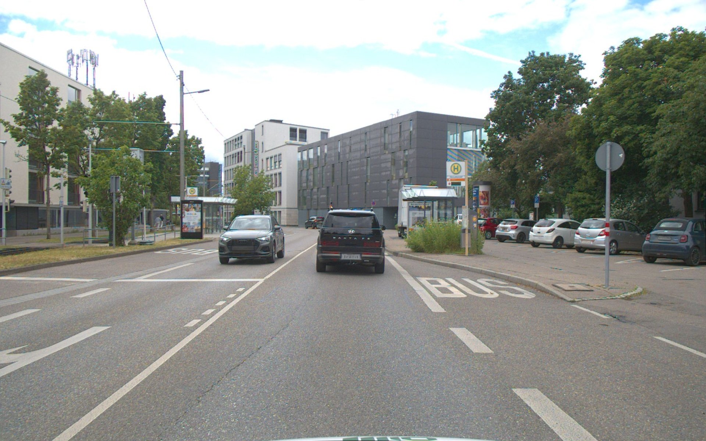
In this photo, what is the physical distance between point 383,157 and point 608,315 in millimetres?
67216

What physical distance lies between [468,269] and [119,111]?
33.1 meters

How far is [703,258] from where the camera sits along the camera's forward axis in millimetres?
19478

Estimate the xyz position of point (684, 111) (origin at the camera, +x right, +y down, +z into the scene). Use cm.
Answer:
(1189, -367, 2165)

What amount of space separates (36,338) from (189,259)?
15.1 metres

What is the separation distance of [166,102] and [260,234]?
41.2 m

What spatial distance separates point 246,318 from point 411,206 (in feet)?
77.1

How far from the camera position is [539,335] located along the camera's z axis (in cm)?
771

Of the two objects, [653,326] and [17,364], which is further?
[653,326]

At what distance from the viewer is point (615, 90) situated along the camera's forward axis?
29.1m

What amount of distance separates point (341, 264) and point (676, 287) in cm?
804

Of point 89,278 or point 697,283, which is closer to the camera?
point 697,283

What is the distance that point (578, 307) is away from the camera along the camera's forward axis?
1022cm

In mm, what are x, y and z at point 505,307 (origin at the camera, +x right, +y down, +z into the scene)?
(2499, 1469, 10133)

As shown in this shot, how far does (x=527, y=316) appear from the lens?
30.2 feet

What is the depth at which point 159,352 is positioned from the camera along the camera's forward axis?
21.5 ft

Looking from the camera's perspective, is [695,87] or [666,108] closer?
[695,87]

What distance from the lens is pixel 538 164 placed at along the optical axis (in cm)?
3849

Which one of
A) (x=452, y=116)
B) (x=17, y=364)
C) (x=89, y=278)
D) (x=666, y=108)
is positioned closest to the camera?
(x=17, y=364)

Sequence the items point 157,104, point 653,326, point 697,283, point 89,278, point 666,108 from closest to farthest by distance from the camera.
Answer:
point 653,326, point 697,283, point 89,278, point 666,108, point 157,104

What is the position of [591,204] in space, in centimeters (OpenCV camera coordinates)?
(1302, -68, 3329)

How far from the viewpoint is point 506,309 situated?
992 centimetres

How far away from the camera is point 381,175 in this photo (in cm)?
7656
